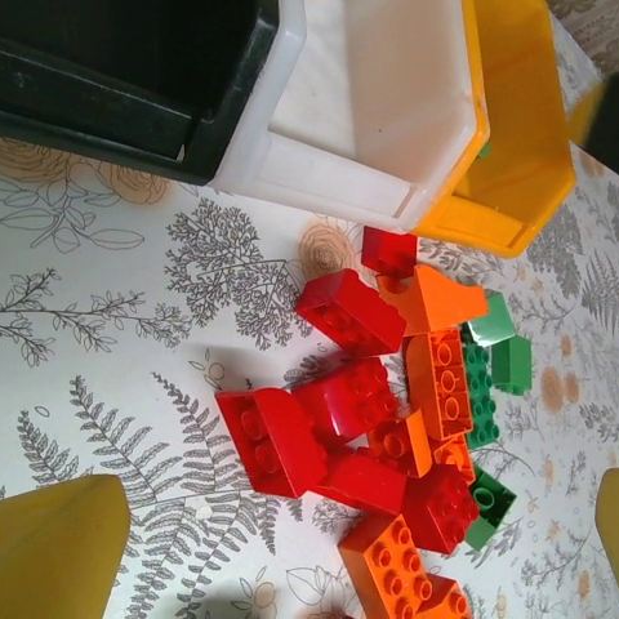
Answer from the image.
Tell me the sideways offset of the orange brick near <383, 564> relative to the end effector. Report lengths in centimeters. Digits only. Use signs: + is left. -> -1.3
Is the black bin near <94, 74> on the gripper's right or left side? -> left
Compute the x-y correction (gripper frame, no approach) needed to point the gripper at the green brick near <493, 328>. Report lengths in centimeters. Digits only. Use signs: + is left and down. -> -9.2, 8.6
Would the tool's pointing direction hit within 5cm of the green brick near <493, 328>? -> No.
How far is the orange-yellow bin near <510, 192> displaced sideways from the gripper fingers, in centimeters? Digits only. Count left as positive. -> -11.1
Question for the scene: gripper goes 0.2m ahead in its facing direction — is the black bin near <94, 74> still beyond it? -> No.
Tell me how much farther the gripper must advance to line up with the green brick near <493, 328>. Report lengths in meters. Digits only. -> 0.229
